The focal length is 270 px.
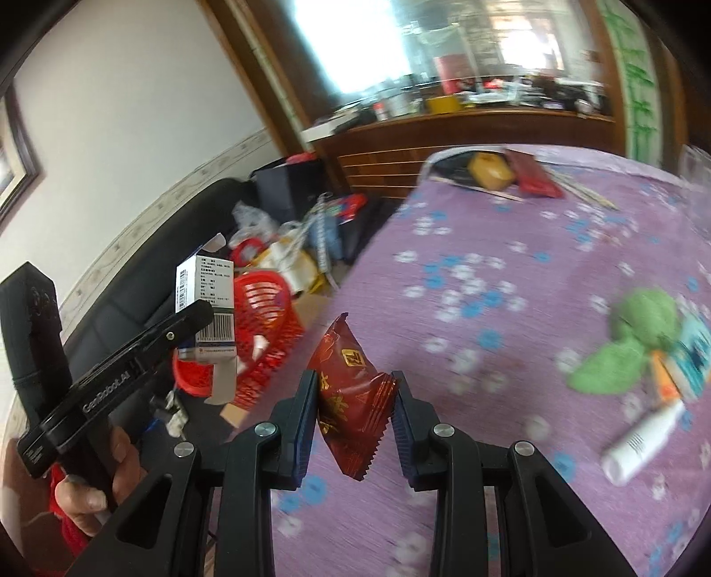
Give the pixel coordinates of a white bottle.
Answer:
(640,439)

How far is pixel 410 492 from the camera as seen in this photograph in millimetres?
166

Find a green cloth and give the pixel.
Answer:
[635,328]

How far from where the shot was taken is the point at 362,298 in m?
0.328

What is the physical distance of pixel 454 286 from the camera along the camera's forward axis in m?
0.290

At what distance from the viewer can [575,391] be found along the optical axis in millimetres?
159

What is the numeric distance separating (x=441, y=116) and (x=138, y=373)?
909 millimetres

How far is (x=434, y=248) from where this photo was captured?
346 mm

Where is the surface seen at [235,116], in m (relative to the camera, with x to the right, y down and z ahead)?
(-0.660, -1.087, 1.179)

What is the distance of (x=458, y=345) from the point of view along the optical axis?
238 mm

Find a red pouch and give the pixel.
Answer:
(533,178)

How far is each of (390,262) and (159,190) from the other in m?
1.307

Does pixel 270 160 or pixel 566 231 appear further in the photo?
pixel 270 160

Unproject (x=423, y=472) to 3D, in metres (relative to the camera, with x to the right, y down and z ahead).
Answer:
(0.023, 0.051, 0.071)

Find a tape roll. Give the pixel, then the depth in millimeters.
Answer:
[488, 171], 371 millimeters

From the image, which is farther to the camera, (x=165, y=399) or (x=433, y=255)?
(x=165, y=399)

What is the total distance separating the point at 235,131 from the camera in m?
1.217

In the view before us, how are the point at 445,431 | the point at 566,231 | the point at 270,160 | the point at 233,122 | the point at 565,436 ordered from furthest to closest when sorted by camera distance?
the point at 270,160
the point at 233,122
the point at 566,231
the point at 565,436
the point at 445,431

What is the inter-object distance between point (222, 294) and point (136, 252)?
116.1 centimetres

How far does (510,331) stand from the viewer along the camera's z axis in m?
0.224

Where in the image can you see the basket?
[266, 328]

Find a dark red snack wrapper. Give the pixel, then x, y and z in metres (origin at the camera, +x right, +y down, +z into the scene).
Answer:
(350, 390), at (0.000, 0.035, 0.111)
